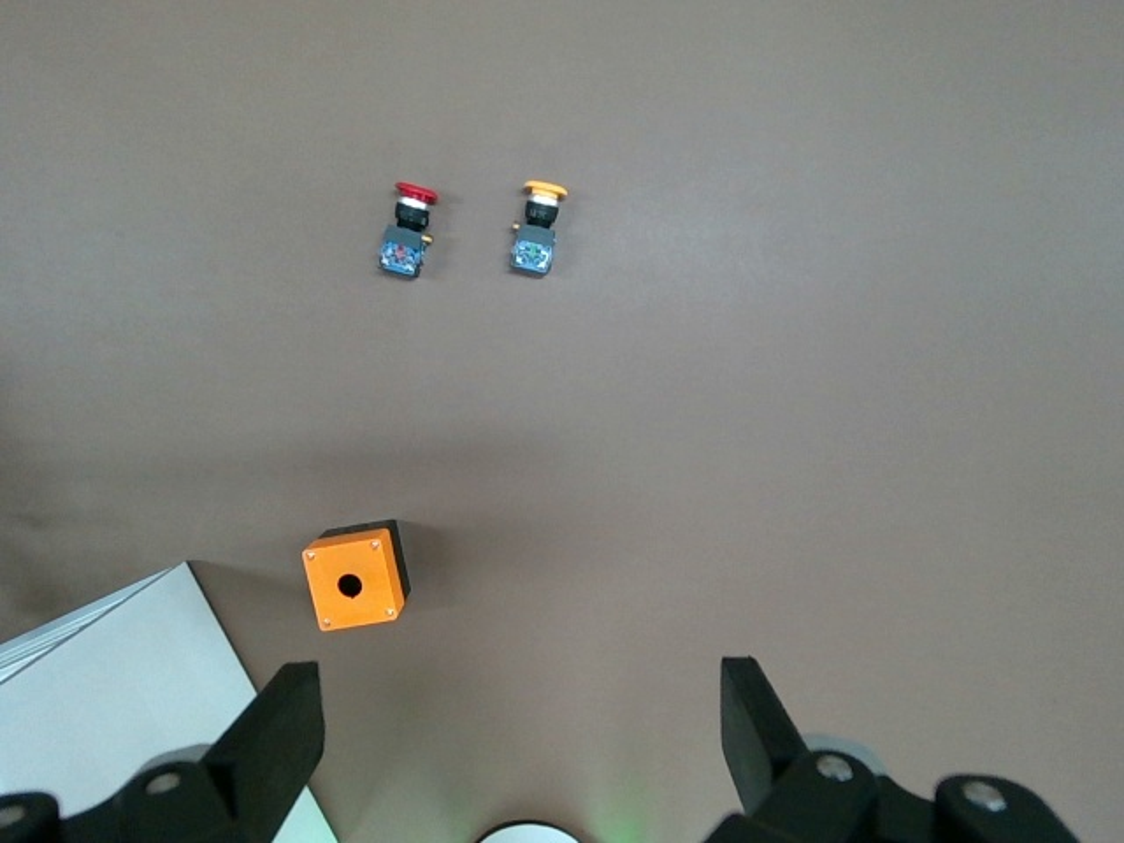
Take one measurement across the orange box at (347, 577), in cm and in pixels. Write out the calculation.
True span ≈ 8.4 cm
Opposite edges: (310, 585), (405, 566)
Span in the image = √((405 - 310)² + (585 - 566)²) = 97 px
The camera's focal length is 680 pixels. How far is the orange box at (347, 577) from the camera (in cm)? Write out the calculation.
Depth = focal length × true span / span in the image = 680 × 8.4 / 97 = 58.9 cm
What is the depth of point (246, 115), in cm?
60.2
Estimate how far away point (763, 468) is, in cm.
66.2
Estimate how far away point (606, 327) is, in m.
0.638
